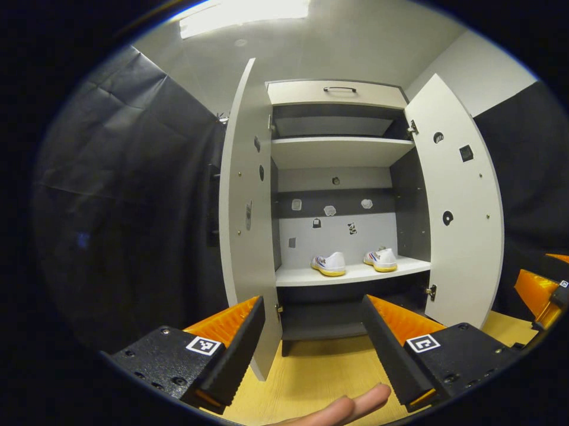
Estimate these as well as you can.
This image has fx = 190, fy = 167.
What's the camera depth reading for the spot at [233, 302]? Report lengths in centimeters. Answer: 21.6 cm
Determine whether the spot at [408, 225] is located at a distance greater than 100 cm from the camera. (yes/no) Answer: No
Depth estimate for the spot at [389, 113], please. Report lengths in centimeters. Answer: 50.3 cm
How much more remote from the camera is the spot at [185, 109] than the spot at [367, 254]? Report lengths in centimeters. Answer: 15.7 cm
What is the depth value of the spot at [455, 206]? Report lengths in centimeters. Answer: 30.4 cm
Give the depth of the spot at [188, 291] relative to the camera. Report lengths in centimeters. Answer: 68.5 cm
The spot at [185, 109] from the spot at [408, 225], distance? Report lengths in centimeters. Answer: 114.5 cm
